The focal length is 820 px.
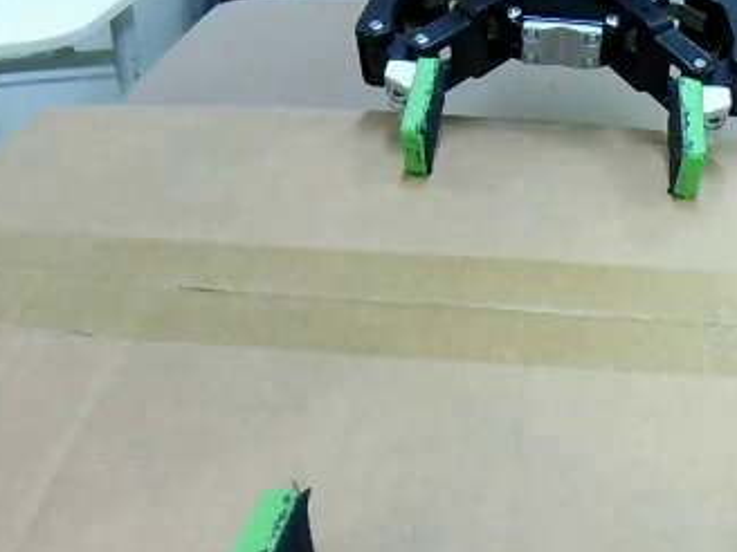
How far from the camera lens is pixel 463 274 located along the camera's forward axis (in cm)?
22.5

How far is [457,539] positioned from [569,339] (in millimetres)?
68

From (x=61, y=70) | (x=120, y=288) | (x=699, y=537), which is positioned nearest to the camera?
(x=699, y=537)

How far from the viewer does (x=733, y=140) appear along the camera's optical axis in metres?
0.288

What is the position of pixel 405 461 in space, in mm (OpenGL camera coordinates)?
(8, -40, -172)

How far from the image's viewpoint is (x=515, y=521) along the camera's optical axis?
0.514 ft

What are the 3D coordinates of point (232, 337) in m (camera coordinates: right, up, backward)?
(-0.036, -0.016, -0.210)

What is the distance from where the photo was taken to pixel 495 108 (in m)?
0.570

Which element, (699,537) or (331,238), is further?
(331,238)

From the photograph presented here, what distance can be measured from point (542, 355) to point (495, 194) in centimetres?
8.0

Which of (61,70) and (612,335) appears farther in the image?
(61,70)

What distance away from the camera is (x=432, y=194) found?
26.3cm

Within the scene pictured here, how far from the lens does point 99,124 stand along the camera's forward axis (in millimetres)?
328

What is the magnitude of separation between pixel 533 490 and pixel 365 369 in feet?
0.176

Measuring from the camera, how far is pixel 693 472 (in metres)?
0.162

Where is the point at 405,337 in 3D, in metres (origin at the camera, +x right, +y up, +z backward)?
(0.009, -0.016, -0.206)

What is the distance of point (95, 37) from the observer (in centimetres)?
110.5

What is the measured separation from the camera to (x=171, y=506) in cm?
16.0

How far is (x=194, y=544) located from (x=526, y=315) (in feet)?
0.344

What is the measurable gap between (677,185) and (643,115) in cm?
32.7

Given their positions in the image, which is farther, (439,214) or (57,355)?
(439,214)

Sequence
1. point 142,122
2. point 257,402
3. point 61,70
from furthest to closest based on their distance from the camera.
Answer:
point 61,70 → point 142,122 → point 257,402

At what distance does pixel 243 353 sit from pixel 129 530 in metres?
0.061
